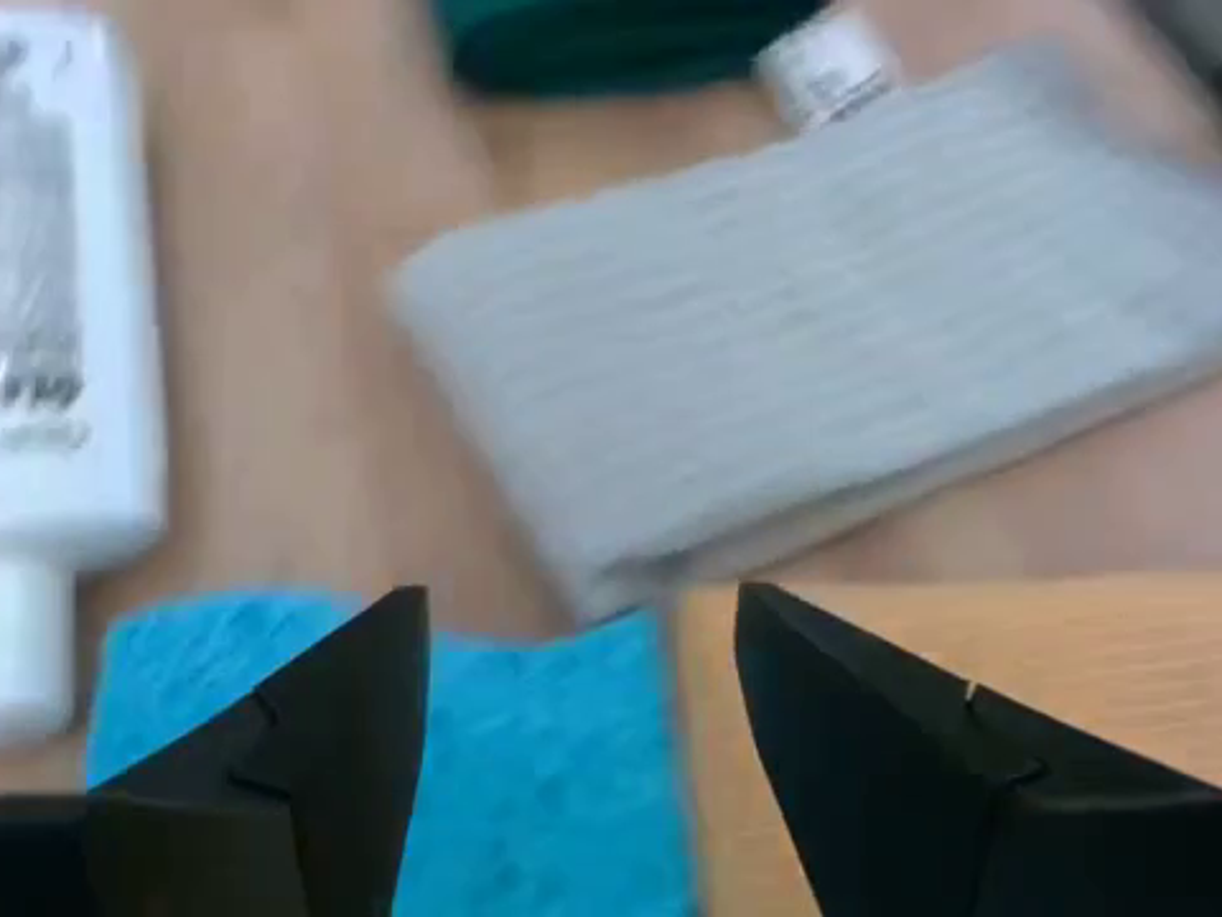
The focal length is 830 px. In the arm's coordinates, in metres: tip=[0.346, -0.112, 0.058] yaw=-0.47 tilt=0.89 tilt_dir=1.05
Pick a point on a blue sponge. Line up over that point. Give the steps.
Blue sponge: at (548, 829)
Going straight down, the gripper lands at: (532, 729)
Gap right in the image ~ 0.003 m
Gap up in the image ~ -0.019 m
Image right, in the arm's axes = (cos(yaw), sin(yaw)) = (cos(-0.47), sin(-0.47)) = (0.892, -0.453)
Image up, in the arm's axes = (-sin(yaw), cos(yaw)) = (0.453, 0.892)
Move = gap right * image right + gap up * image up = 0.003 * (0.892, -0.453) + (-0.019) * (0.453, 0.892) = (-0.006, -0.018) m
Target = tip + move = (0.346, -0.112) + (-0.006, -0.018) = (0.340, -0.130) m
Length of the move = sqrt((-0.006)**2 + (-0.018)**2) = 0.019 m
Already lined up (within 0.02 m)? 0.019 < 0.02, so yes
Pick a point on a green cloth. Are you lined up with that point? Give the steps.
Green cloth: at (530, 47)
Going straight down, the gripper lands at: (532, 729)
Gap right in the image ~ 0.002 m
Gap up in the image ~ 0.182 m
Image right, in the arm's axes = (cos(yaw), sin(yaw)) = (cos(-0.47), sin(-0.47)) = (0.892, -0.453)
Image up, in the arm's axes = (-sin(yaw), cos(yaw)) = (0.453, 0.892)
Move = gap right * image right + gap up * image up = 0.002 * (0.892, -0.453) + 0.182 * (0.453, 0.892) = (0.084, 0.161) m
Target = tip + move = (0.346, -0.112) + (0.084, 0.161) = (0.430, 0.049) m
Length of the move = sqrt(0.084**2 + 0.161**2) = 0.182 m
Lined up (within 0.02 m)? 0.182 >= 0.02, so no
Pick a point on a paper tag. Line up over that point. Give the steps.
Paper tag: at (826, 67)
Going straight down, the gripper lands at: (532, 729)
Gap right in the image ~ 0.096 m
Gap up in the image ~ 0.200 m
Image right, in the arm's axes = (cos(yaw), sin(yaw)) = (cos(-0.47), sin(-0.47)) = (0.892, -0.453)
Image up, in the arm's axes = (-sin(yaw), cos(yaw)) = (0.453, 0.892)
Move = gap right * image right + gap up * image up = 0.096 * (0.892, -0.453) + 0.200 * (0.453, 0.892) = (0.176, 0.135) m
Target = tip + move = (0.346, -0.112) + (0.176, 0.135) = (0.522, 0.023) m
Length of the move = sqrt(0.176**2 + 0.135**2) = 0.222 m
Already lined up (within 0.02 m)? 0.222 >= 0.02, so no
